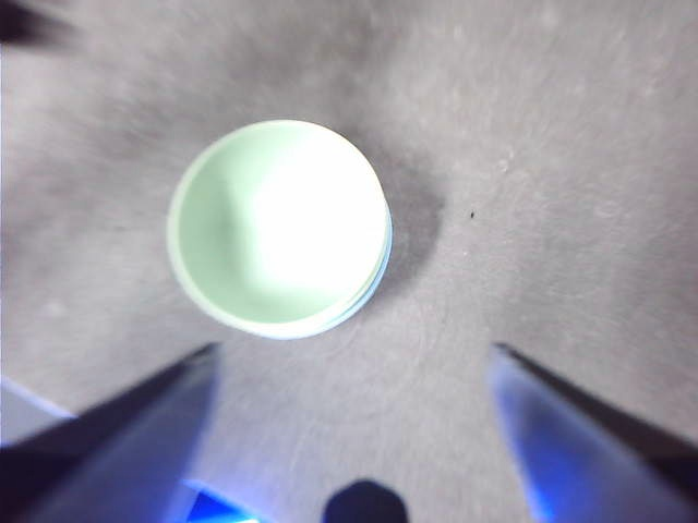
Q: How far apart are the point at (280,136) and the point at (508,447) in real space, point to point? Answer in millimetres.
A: approximately 299 millimeters
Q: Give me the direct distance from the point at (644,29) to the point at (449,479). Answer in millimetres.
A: approximately 369 millimeters
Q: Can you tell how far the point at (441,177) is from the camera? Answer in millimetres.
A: approximately 384 millimeters
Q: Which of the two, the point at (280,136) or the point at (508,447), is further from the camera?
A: the point at (280,136)
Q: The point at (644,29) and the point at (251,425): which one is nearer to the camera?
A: the point at (251,425)
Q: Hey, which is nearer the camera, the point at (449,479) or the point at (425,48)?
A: the point at (449,479)
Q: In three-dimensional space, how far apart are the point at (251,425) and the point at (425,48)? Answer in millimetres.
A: approximately 390 millimeters
